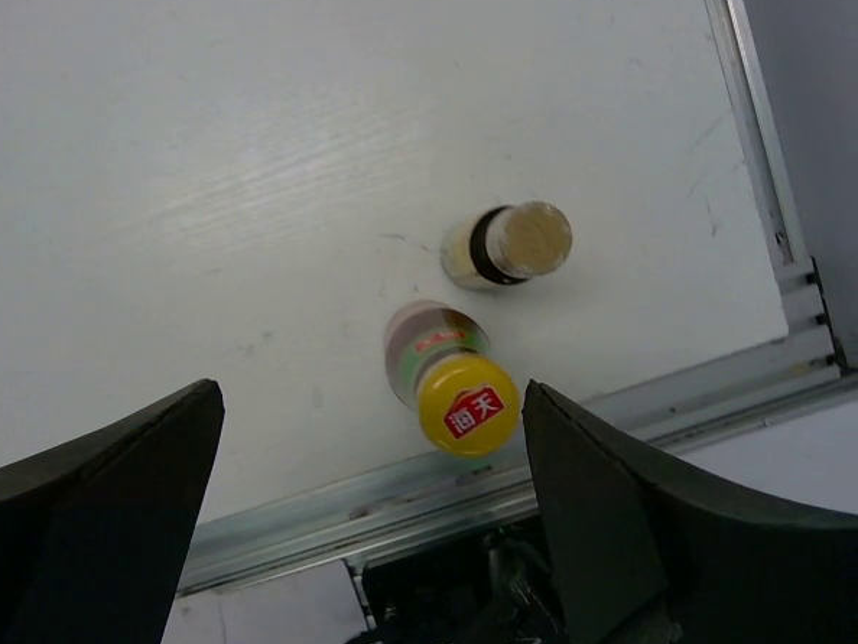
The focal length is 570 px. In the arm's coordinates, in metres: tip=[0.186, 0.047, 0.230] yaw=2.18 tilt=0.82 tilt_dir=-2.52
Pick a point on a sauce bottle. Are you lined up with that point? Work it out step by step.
Sauce bottle: at (442, 374)
Where the gripper would land if lowered straight down: (390, 336)
Gap right in the image ~ 0.021 m
Gap up in the image ~ 0.002 m
Image right, in the arm's axes = (cos(yaw), sin(yaw)) = (cos(2.18), sin(2.18)) = (-0.572, 0.820)
Image up, in the arm's axes = (-sin(yaw), cos(yaw)) = (-0.820, -0.572)
Move = gap right * image right + gap up * image up = 0.021 * (-0.572, 0.820) + 0.002 * (-0.820, -0.572) = (-0.014, 0.016) m
Target = tip + move = (0.186, 0.047) + (-0.014, 0.016) = (0.172, 0.063) m
Distance to move = sqrt((-0.014)**2 + 0.016**2) = 0.021 m
Lined up (within 0.02 m)? 0.021 >= 0.02, so no
